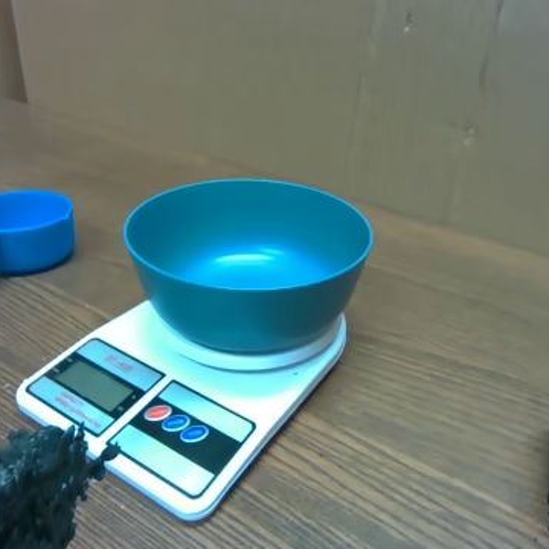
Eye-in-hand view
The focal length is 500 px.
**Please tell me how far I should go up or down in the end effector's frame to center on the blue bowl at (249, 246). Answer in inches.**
Down 3.3 inches

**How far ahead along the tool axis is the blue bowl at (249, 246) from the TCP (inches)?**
12.6 inches

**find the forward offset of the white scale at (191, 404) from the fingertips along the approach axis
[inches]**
6.7 inches

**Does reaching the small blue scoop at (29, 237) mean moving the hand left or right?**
Left

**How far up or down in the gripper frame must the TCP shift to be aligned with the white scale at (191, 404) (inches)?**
Down 5.1 inches

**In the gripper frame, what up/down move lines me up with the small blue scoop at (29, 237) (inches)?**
Down 3.0 inches

